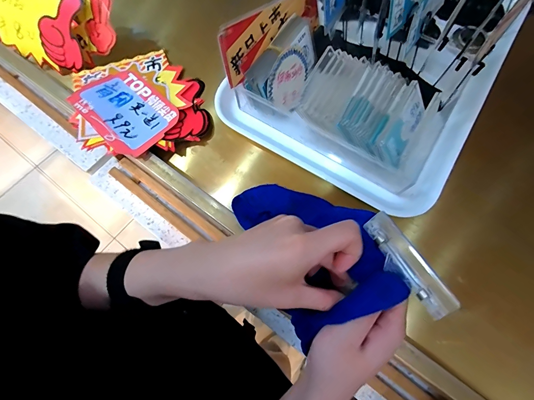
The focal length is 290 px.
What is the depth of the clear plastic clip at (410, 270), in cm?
21.2
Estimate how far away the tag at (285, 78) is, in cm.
34.7
